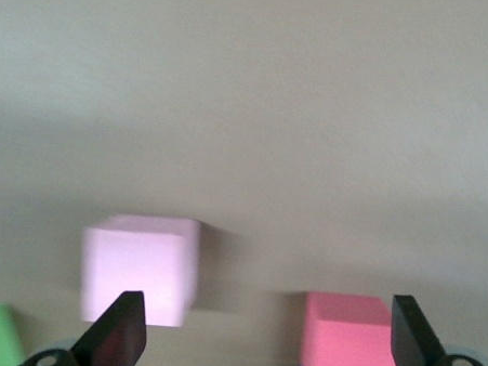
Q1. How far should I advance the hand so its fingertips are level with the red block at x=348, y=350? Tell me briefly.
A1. About 10.5 centimetres along the axis.

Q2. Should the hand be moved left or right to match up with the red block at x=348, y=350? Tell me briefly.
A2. From what I can see, right.

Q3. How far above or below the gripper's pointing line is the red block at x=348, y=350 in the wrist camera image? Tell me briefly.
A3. A correction of 7.5 centimetres down.

